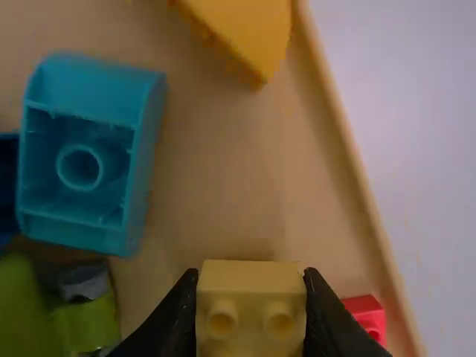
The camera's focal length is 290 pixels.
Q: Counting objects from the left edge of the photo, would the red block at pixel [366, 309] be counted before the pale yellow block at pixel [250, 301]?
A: No
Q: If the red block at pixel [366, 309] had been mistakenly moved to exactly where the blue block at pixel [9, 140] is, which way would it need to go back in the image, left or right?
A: Right
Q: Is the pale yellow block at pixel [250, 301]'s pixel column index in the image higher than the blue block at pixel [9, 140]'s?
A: Yes
